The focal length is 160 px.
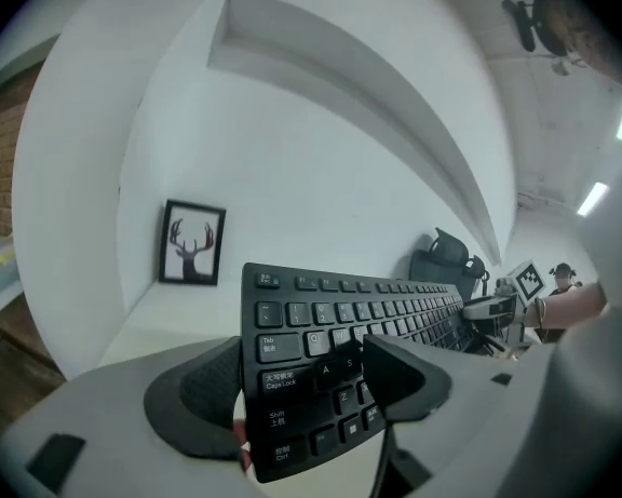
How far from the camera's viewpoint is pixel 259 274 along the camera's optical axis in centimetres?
11.0

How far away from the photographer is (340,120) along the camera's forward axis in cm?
44.6

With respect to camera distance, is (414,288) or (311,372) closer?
(311,372)

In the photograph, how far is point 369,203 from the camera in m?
0.583

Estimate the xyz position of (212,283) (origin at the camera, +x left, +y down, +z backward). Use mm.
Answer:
(263, 91, -386)

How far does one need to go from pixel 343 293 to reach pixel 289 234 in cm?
38.6

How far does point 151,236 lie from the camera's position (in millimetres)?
290

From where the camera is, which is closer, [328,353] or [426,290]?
[328,353]

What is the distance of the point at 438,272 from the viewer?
2.475 ft

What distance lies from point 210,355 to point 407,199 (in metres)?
0.818

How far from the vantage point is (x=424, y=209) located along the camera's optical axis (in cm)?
73.7

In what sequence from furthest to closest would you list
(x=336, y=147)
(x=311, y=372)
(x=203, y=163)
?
(x=336, y=147) → (x=203, y=163) → (x=311, y=372)

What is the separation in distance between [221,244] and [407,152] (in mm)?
788

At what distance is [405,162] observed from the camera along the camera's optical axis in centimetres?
60.0

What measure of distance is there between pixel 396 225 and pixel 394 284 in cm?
61.8

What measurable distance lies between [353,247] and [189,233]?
1.750ft

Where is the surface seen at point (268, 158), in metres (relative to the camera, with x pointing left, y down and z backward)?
(0.114, -0.248, -0.405)

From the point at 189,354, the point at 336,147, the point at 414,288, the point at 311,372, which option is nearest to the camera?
the point at 189,354

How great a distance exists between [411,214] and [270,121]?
69.3 cm

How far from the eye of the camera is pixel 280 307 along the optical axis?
102mm

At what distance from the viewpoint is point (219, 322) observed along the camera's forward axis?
319mm

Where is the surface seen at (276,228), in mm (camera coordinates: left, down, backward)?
(99, -61, -469)
